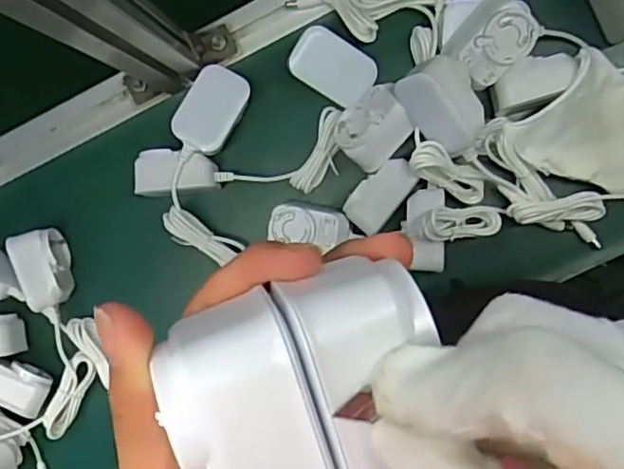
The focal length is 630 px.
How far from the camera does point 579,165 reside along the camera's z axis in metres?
0.512

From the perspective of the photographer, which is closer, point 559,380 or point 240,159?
point 559,380

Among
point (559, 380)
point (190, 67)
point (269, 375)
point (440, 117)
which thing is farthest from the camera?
point (190, 67)

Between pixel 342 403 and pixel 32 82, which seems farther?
pixel 32 82

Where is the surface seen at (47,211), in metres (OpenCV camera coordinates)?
(-0.244, -0.021, 0.580)

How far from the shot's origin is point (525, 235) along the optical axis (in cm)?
53.3

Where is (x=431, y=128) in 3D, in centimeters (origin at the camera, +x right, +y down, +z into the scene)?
(9.4, -8.3, 49.4)

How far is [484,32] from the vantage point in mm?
469

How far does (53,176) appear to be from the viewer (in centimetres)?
57.6

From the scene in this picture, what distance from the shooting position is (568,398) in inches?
4.78

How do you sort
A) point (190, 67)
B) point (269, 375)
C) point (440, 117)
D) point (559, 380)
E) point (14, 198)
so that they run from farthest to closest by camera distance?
point (14, 198) → point (190, 67) → point (440, 117) → point (269, 375) → point (559, 380)

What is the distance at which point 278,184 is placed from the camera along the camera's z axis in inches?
22.18

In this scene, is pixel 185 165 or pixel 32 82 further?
pixel 32 82

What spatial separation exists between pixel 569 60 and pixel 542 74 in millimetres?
21

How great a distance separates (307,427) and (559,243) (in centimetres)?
43.5

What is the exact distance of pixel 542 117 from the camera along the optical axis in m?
0.496

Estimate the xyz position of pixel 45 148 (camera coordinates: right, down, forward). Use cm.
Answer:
(-24.7, -8.0, 58.1)

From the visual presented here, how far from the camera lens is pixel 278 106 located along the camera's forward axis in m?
0.555

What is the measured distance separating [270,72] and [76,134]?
7.43 inches

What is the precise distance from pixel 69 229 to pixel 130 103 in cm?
12.8

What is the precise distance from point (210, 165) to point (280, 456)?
1.320 ft

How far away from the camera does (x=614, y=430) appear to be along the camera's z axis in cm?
12.1

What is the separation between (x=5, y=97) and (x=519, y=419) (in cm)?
59.1
